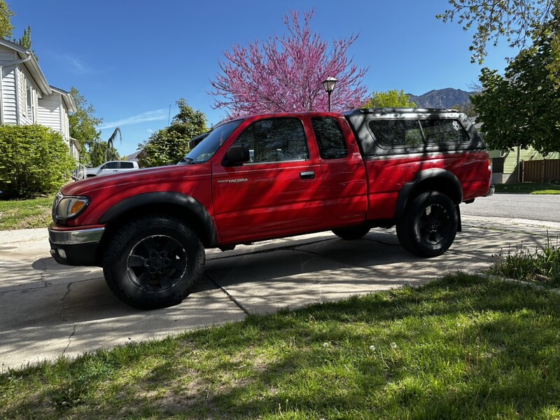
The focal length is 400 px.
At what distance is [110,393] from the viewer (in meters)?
2.34

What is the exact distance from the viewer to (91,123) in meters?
53.8

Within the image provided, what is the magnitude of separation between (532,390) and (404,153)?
3.53 metres

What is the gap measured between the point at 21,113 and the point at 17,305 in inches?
664

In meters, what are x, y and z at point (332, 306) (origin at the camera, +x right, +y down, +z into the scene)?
(0.47, 0.87, 3.59)

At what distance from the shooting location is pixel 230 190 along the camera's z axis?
13.7ft

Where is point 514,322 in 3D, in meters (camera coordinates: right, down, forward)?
(1.73, 0.83, 2.94)

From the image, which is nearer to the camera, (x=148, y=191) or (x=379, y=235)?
(x=148, y=191)

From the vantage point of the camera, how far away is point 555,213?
10570mm

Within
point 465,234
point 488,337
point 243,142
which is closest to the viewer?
point 488,337

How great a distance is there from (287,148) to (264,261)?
1919mm

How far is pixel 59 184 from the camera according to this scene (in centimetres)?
1432

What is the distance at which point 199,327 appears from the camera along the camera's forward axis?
3309 mm

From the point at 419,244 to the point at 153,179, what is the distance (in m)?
3.46

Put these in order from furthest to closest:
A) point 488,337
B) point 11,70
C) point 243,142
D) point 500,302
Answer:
point 11,70
point 243,142
point 500,302
point 488,337

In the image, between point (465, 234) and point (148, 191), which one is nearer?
point (148, 191)

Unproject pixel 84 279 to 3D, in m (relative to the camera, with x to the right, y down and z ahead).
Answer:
(-2.55, 0.91, 5.21)

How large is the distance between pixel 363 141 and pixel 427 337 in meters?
2.82

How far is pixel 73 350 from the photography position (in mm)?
3037

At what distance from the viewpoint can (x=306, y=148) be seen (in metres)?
4.66

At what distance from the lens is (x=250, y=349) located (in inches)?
112

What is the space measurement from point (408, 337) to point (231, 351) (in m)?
1.26

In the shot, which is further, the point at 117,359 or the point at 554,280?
the point at 554,280
